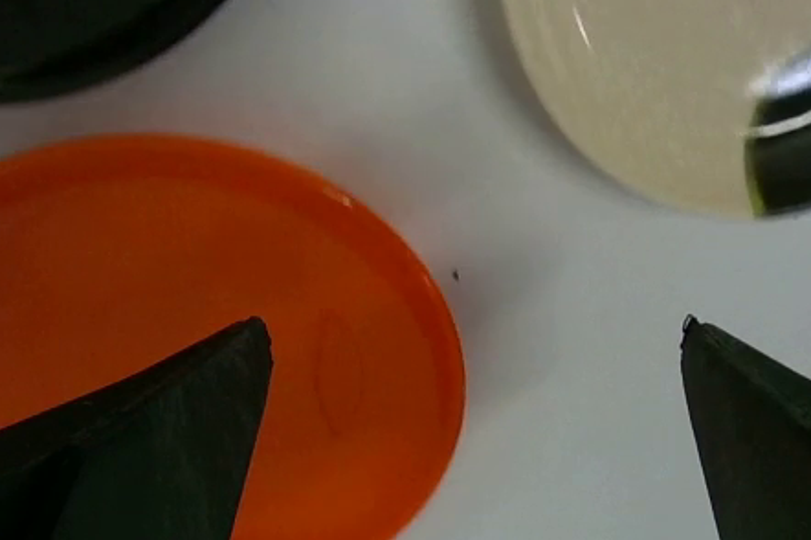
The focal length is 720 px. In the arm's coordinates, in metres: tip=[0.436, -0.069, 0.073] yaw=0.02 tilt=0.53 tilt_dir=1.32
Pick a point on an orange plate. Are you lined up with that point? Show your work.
Orange plate: at (85, 258)
Spot straight below the gripper: (449, 243)
Error right in the picture ≈ -0.094 m
Error up in the picture ≈ 0.005 m, ignoring height (the point only appears below the landing spot because of the viewpoint)
Picture right, in the arm's axes = (cos(yaw), sin(yaw)) = (cos(0.02), sin(0.02)) = (1.000, 0.020)
Picture up, in the arm's axes = (-sin(yaw), cos(yaw)) = (-0.020, 1.000)
Move = error right · picture right + error up · picture up = -0.094 · (1.000, 0.020) + 0.005 · (-0.020, 1.000) = (-0.094, 0.003) m
Target = tip + move = (0.436, -0.069) + (-0.094, 0.003) = (0.342, -0.066) m
Length of the move = √((-0.094)² + 0.003²) = 0.094 m
Lined up (within 0.02 m)? 0.094 ≥ 0.02, so no
